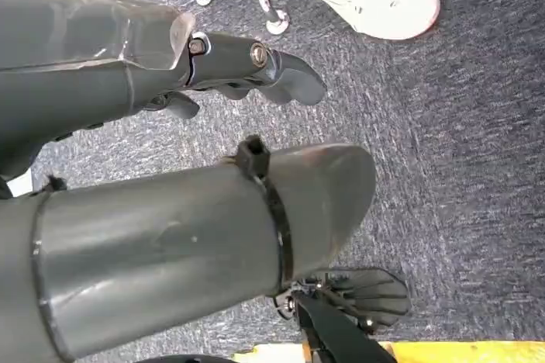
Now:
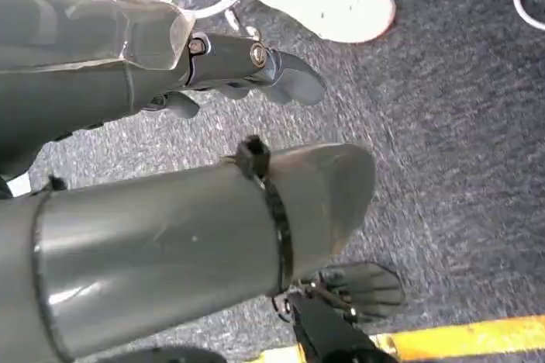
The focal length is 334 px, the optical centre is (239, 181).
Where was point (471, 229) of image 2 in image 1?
[489, 247]
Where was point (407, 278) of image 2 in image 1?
[415, 289]
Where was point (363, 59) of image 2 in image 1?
[398, 59]
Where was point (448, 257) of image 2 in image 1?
[460, 272]
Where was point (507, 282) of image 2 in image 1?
[518, 304]
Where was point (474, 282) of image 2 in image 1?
[484, 301]
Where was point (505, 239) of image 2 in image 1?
[522, 261]
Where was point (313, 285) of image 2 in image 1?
[319, 285]
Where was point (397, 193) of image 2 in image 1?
[415, 202]
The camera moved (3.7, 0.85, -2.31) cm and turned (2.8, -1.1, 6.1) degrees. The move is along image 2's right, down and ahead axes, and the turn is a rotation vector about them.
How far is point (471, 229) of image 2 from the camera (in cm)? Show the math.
Match in image 1: (489, 247)
Lens distortion: small
With the camera's turn undone = (489, 247) rotated by (-2.8, 1.1, -6.1) degrees = (508, 237)
Shift in x = 508 − 471 = 37 px
Pixels from centre = 508 − 239 = 269 px
Depth = (focal length × move right − pixels from centre × move ahead) ÷ shift = (334 × 3.7 − 269 × (-2.31)) ÷ 37 = (1235.8 − (-621.39)) ÷ 37 = 1857.19 ÷ 37 = 50.2 cm
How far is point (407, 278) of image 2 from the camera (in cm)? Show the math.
Match in image 1: (415, 289)
Lens distortion: small
With the camera's turn undone = (415, 289) rotated by (-2.8, 1.1, -6.1) degrees = (438, 288)
Shift in x = 438 − 407 = 31 px
Pixels from centre = 438 − 239 = 199 px
Depth = (focal length × move right − pixels from centre × move ahead) ÷ shift = (334 × 3.7 − 199 × (-2.31)) ÷ 31 = (1235.8 − (-459.69)) ÷ 31 = 1695.49 ÷ 31 = 54.7 cm
